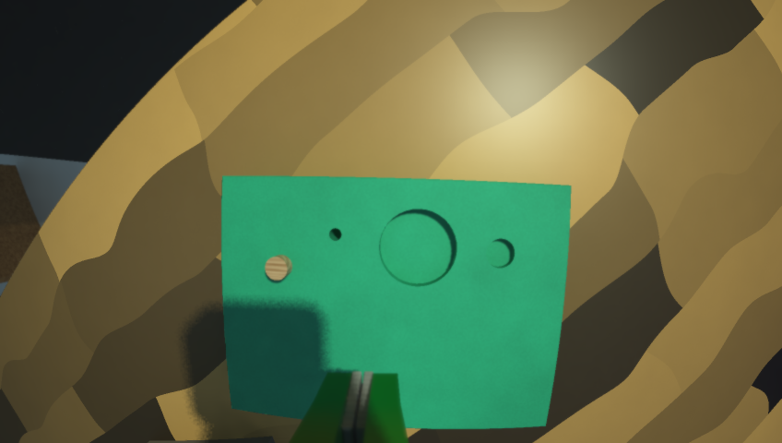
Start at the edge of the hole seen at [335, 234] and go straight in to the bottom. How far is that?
0.9 centimeters
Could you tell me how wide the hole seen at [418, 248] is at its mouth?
2.8 centimeters
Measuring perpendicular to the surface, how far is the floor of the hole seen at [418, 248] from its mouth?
0.5 centimeters
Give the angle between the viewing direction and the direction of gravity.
4°
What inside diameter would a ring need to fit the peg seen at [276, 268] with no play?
0.9 centimeters
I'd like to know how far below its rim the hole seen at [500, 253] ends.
0.4 centimeters
